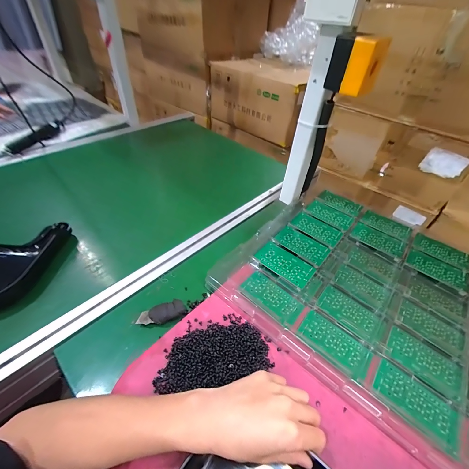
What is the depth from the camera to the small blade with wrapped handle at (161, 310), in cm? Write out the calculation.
Edge pixels: (135, 323), (186, 305)
True size parallel to the image plane ≈ 8.9 cm
Size in the image = √((186 - 135)² + (323 - 305)²) = 54 px
Focal length ≈ 240 px
Depth = focal length · true size / size in the image = 240 · 8.9 / 54 = 39.6 cm
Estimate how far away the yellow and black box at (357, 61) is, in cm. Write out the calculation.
Edge pixels: (365, 34), (348, 96)
True size parallel to the image plane ≈ 10.9 cm
Size in the image = √((365 - 348)² + (96 - 34)²) = 64 px
Depth = focal length · true size / size in the image = 240 · 10.9 / 64 = 40.9 cm
